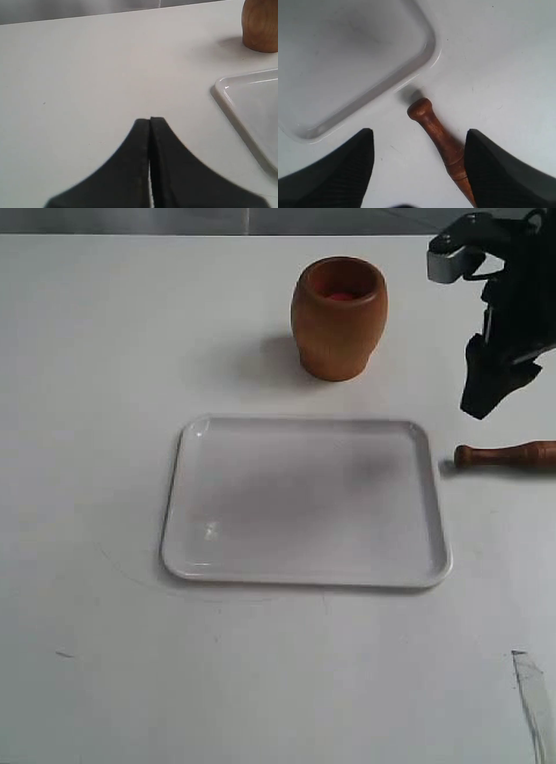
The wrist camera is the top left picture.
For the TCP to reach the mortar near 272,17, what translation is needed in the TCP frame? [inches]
8 inches right, 1 inch up and 12 inches forward, relative to the hand.
